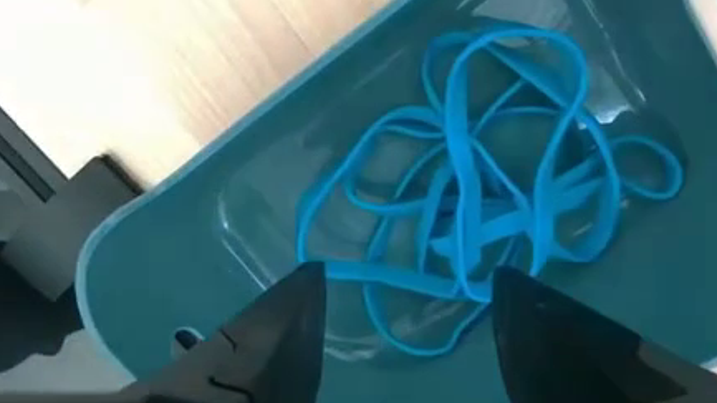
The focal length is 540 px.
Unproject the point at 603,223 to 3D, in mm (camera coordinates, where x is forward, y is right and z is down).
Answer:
(152, 69, 6)

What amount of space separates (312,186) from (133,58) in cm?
6.6

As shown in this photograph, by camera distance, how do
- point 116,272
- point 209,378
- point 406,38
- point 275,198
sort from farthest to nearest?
point 275,198
point 406,38
point 116,272
point 209,378

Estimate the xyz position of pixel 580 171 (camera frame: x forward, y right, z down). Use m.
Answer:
(0.149, 0.062, -0.008)

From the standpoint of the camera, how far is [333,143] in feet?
0.535

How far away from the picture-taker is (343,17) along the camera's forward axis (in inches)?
6.01

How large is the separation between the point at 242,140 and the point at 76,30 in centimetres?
6.6

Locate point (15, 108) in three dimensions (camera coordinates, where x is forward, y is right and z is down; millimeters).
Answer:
(172, -110, -30)

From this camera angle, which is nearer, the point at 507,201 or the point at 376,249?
the point at 507,201

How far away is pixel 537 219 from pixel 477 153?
0.024 metres

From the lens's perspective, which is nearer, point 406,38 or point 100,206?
point 406,38

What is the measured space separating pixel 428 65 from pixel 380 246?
58 millimetres

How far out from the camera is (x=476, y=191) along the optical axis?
145 millimetres

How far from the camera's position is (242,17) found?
15.5 centimetres

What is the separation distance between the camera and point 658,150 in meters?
0.151

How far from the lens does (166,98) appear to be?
0.545 ft

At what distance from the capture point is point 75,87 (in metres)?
0.167

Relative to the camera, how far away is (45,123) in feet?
0.566

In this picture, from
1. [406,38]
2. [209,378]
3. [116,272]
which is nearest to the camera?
[209,378]

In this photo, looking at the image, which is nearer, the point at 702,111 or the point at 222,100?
the point at 702,111

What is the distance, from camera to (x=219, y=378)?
0.061m

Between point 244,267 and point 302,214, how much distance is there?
0.028 m

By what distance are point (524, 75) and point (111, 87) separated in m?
0.123
